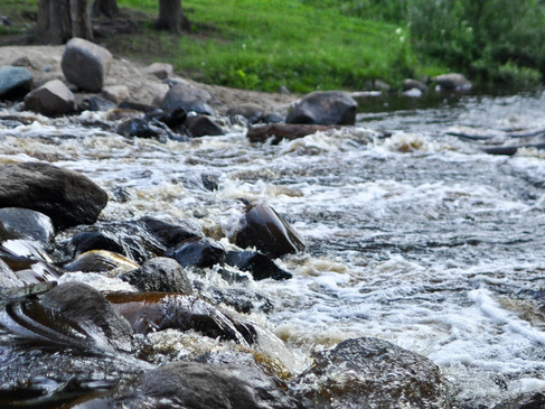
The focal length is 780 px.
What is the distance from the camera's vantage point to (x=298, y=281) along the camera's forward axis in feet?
16.7

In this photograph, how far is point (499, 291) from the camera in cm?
485

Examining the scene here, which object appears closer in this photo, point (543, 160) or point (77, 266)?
point (77, 266)

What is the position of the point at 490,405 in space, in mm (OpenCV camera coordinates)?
(933, 856, 3291)

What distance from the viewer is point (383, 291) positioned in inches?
193

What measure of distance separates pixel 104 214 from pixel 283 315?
2.49 metres

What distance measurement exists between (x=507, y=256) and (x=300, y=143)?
4.99 meters

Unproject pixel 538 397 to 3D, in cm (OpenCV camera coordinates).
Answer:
(106, 76, 305)

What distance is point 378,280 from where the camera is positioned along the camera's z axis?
5.12m

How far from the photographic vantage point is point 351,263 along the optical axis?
5501 mm

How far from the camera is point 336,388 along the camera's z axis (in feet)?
10.9

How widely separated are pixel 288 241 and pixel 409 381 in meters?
2.47

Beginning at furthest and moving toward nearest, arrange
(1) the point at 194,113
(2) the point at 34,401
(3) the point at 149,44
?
(3) the point at 149,44
(1) the point at 194,113
(2) the point at 34,401

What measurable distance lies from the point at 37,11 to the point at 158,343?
14.9 metres

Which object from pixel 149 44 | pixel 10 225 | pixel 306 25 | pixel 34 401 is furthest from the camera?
pixel 306 25

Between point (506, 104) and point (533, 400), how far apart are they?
12975mm

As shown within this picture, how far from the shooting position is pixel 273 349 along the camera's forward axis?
3909 millimetres

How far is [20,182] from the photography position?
5831 millimetres

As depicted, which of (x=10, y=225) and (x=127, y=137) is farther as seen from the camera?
(x=127, y=137)

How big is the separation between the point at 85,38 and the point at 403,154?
7.39 metres

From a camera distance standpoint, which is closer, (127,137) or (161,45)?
(127,137)

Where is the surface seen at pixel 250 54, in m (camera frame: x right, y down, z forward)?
(-0.47, -3.17, 16.60)

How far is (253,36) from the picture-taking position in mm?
18737
